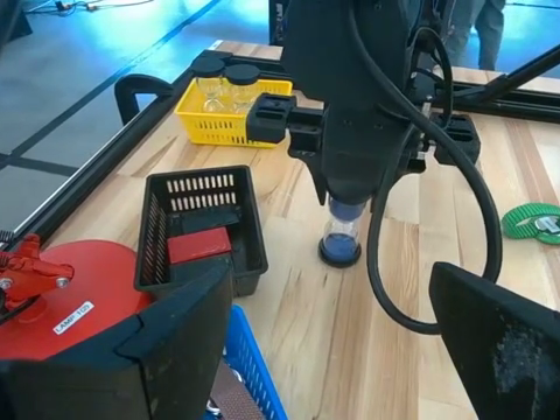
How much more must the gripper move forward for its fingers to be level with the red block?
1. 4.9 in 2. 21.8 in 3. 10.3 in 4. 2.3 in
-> 3
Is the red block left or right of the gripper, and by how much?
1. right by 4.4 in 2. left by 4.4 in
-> 2
